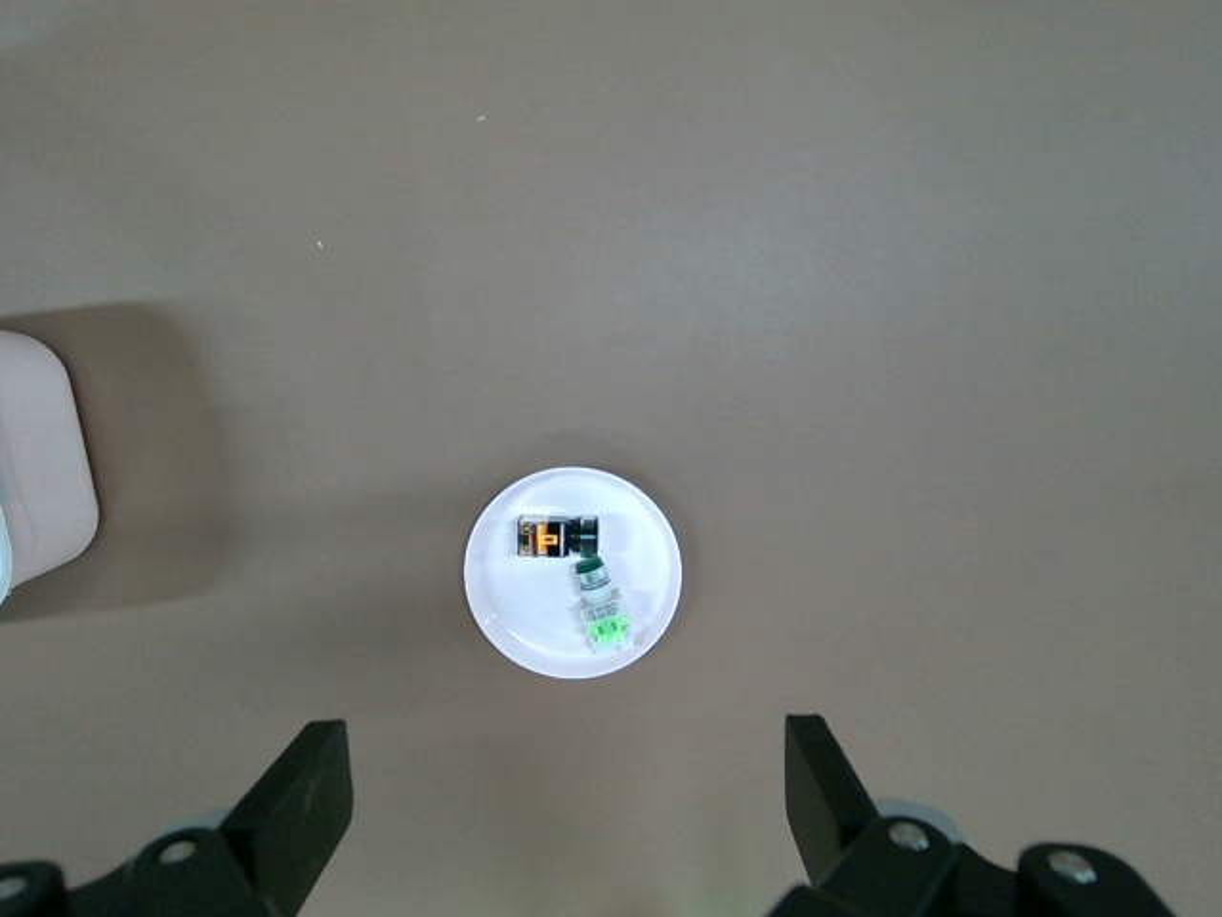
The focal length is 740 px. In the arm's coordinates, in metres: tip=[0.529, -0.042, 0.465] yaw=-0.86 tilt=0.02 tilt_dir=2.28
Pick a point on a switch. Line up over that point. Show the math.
Switch: at (558, 535)
Spot straight below the gripper: (610, 467)
Error right in the image ≈ -0.042 m
Error up in the image ≈ -0.052 m
Image right, in the arm's axes = (cos(yaw), sin(yaw)) = (cos(-0.86), sin(-0.86)) = (0.652, -0.758)
Image up, in the arm's axes = (-sin(yaw), cos(yaw)) = (0.758, 0.652)
Move = error right × image right + error up × image up = -0.042 × (0.652, -0.758) + (-0.052) × (0.758, 0.652) = (-0.067, -0.002) m
Goal = tip + move = (0.529, -0.042) + (-0.067, -0.002) = (0.462, -0.044) m
Length of the move = √((-0.067)² + (-0.002)²) = 0.067 m
Lined up before moving (within 0.02 m)? 0.067 ≥ 0.02, so no
